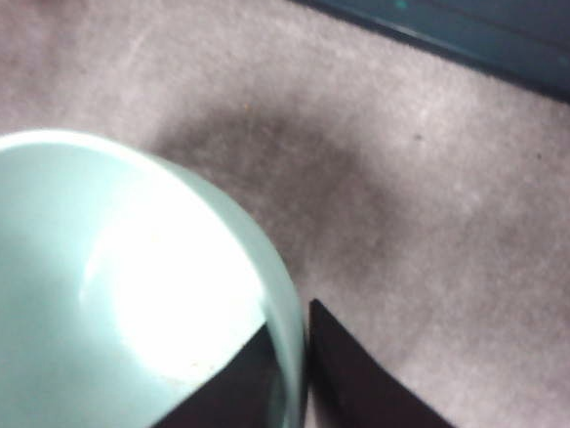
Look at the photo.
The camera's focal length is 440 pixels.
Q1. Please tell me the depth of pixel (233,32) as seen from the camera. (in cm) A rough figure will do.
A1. 16 centimetres

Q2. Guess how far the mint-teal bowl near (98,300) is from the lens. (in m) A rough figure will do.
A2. 0.16 metres

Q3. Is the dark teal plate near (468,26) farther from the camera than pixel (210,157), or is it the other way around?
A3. pixel (210,157)

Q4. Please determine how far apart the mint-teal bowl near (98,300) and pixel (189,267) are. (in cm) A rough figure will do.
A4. 4 centimetres

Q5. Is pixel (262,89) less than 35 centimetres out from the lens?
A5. yes

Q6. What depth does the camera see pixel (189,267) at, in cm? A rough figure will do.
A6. 15 centimetres

